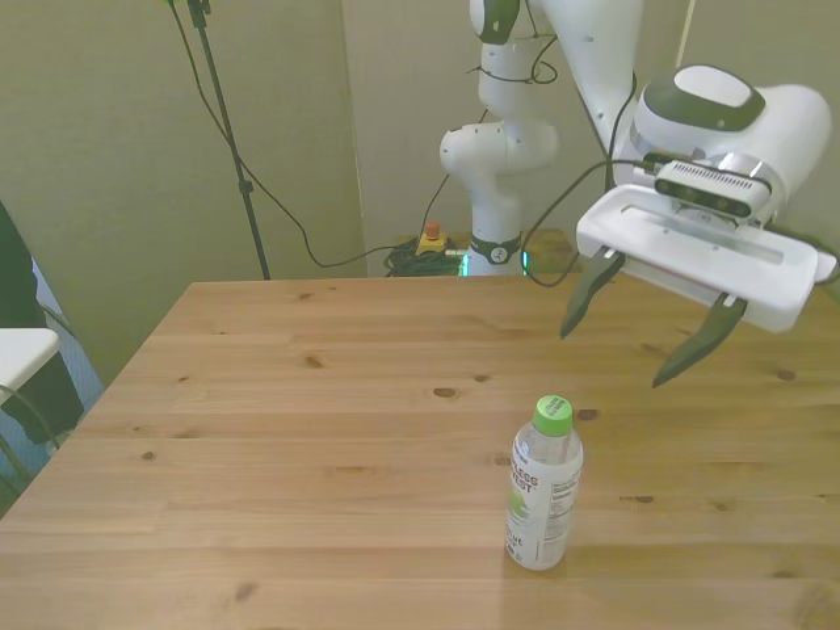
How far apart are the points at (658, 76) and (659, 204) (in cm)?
14.0
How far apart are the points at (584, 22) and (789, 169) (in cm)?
30.3
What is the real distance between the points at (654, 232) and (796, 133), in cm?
15.6
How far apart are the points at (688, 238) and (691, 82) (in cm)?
16.3
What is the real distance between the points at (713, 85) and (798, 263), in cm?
19.3
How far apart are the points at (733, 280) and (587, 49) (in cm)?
37.6
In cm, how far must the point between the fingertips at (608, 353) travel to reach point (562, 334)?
4.6
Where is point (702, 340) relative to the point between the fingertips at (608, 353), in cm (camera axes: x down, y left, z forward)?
-1.2, -6.5, -2.7
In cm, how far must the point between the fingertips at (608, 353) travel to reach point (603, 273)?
8.0
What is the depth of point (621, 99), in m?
0.654
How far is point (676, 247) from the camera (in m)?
0.452
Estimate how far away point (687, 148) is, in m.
0.505
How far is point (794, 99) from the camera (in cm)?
48.6
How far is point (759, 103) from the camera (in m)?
0.478
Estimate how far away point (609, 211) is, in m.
0.499
